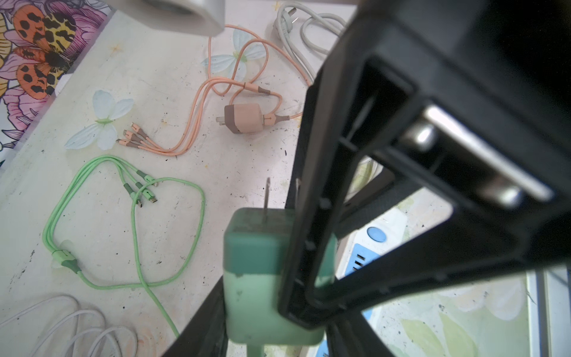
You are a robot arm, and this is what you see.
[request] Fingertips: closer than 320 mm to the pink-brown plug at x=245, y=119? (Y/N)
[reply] Y.
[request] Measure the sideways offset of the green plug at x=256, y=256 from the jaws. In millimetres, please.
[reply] left: 8
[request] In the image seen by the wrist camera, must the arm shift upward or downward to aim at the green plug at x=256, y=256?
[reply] up
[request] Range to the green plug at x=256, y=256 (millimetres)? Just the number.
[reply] 70
